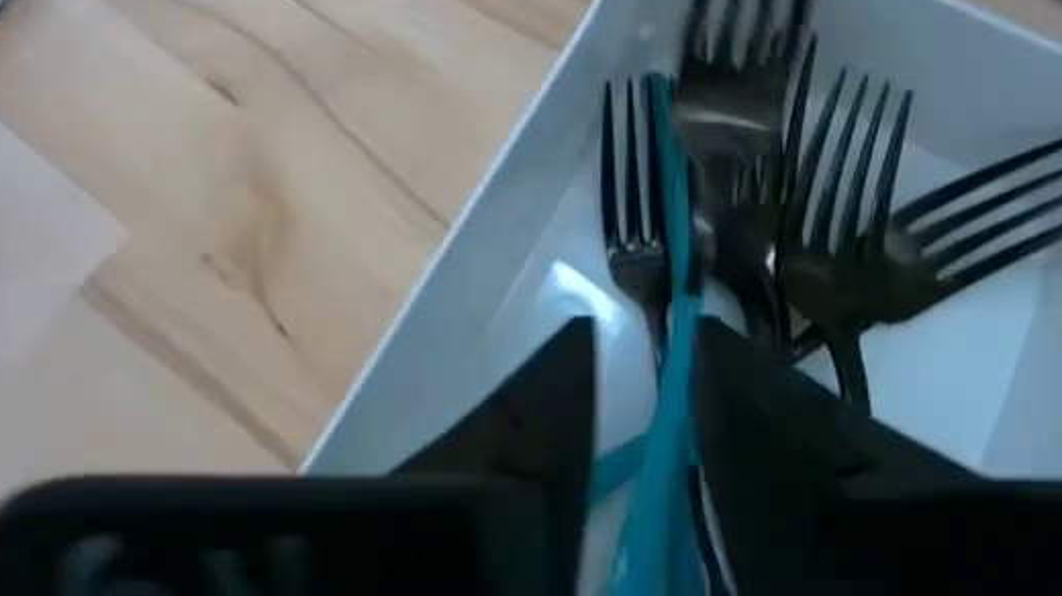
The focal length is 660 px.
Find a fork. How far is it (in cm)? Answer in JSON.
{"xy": [822, 266], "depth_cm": 15.8}
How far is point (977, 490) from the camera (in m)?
0.042
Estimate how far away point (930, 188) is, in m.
0.168
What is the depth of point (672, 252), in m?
0.158
